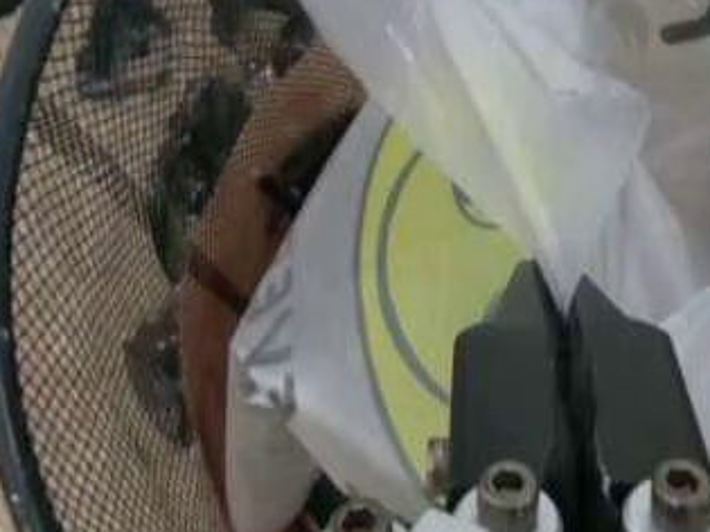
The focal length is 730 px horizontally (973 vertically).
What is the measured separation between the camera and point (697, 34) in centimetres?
20.2

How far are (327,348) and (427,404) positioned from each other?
3.0 centimetres

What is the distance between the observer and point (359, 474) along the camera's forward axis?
0.586ft

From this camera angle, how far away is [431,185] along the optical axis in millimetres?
191

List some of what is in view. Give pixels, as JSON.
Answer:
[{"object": "dark mesh trash bin", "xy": [19, 213]}]

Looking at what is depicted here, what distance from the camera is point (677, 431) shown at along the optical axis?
9.4cm

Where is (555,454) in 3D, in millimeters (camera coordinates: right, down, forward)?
(27, 19, 96)

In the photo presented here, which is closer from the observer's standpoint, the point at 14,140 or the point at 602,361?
the point at 602,361

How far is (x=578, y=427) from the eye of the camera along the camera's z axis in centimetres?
10.4

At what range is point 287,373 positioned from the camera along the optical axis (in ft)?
0.64

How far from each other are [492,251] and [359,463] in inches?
2.01

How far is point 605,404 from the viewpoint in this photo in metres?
0.10

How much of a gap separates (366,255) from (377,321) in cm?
1.4

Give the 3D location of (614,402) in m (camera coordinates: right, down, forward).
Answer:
(0.037, 0.015, 0.100)

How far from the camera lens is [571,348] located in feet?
0.38

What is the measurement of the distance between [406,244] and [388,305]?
0.01 m
